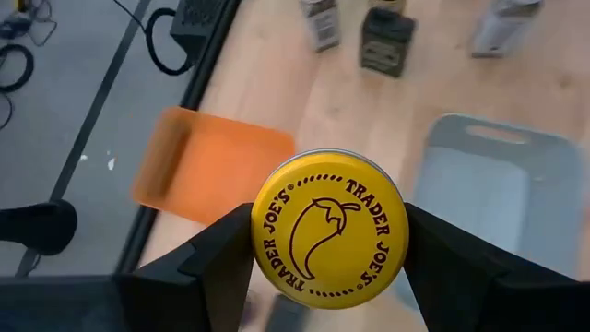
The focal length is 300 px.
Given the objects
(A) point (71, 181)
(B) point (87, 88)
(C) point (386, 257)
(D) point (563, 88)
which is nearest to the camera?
(C) point (386, 257)

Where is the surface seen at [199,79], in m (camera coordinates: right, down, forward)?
(-0.144, -0.131, 0.440)

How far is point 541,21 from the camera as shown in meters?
0.382

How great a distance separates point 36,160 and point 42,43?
717 mm

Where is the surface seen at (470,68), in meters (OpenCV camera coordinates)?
(0.225, -0.130, 0.385)

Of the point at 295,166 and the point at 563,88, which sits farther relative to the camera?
the point at 563,88

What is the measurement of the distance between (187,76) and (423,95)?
4.412 ft

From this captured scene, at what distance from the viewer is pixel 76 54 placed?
5.416 feet

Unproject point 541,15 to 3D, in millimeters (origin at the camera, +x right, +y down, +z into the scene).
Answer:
(317, -199, 384)

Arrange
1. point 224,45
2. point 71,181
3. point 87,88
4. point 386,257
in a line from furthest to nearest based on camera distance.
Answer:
1. point 87,88
2. point 71,181
3. point 224,45
4. point 386,257

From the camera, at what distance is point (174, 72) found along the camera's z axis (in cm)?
146.1

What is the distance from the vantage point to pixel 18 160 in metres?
1.551

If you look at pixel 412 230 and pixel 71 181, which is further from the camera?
pixel 71 181

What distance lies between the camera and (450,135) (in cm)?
33.1

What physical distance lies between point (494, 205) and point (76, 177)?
5.684 feet

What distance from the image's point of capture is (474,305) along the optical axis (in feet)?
0.210

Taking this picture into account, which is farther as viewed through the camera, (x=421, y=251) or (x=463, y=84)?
(x=463, y=84)

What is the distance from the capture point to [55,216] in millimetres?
1343

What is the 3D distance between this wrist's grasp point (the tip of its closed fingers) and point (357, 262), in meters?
0.026

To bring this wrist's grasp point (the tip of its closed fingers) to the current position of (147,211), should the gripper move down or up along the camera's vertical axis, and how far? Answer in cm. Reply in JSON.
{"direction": "down", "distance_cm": 3.9}

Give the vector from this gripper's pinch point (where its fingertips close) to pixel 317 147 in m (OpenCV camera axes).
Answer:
(0.017, -0.048, 0.287)

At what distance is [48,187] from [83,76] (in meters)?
0.617

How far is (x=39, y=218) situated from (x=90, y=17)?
1.158 m

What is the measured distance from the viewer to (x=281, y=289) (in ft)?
0.296

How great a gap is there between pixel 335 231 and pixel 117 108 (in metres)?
1.736

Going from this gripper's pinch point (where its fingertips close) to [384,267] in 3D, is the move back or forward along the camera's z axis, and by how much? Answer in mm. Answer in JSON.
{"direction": "back", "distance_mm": 25}

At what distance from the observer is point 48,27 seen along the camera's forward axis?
1737 mm
